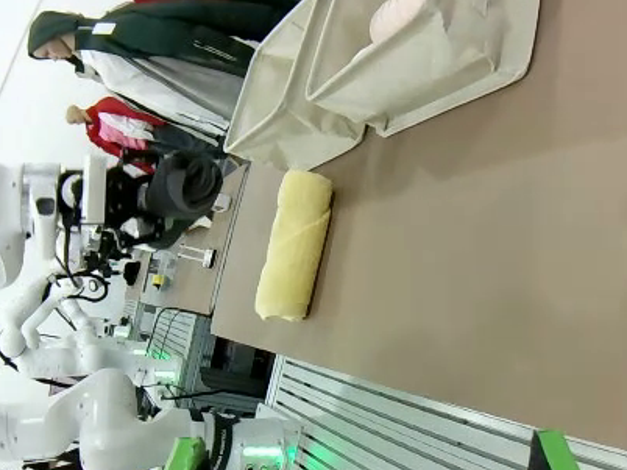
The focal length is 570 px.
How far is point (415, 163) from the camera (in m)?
0.66
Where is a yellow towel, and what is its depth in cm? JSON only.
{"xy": [287, 277], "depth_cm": 77.8}
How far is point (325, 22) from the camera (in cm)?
72.9
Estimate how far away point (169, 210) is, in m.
0.67
